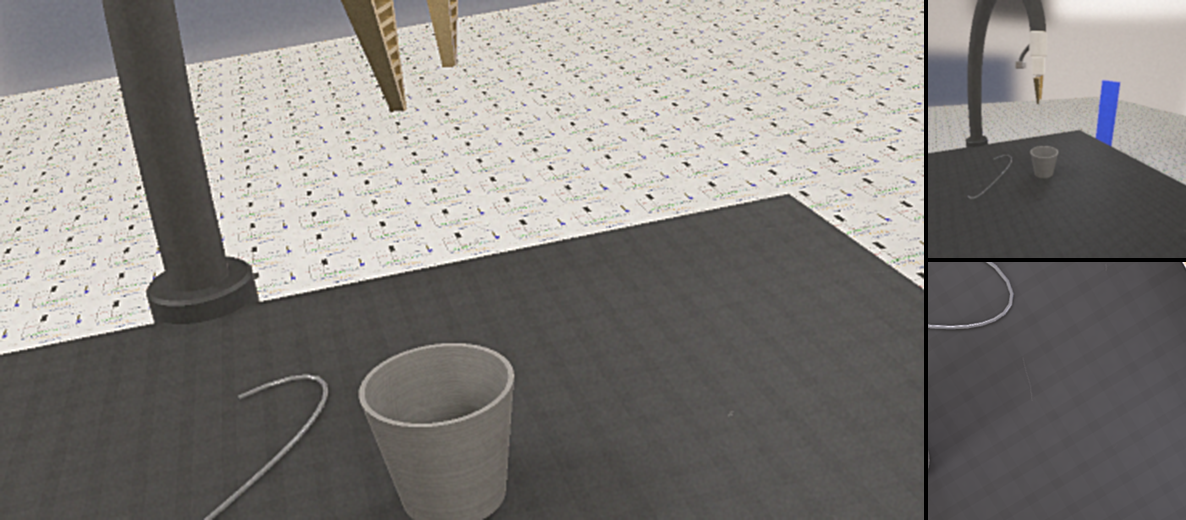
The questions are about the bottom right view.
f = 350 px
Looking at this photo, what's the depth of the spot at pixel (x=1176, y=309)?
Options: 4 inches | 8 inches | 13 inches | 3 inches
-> 13 inches
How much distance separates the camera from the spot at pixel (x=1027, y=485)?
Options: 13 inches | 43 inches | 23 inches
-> 13 inches
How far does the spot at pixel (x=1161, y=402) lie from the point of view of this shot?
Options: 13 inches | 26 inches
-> 13 inches
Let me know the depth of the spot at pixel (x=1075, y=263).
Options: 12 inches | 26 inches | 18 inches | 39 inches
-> 12 inches
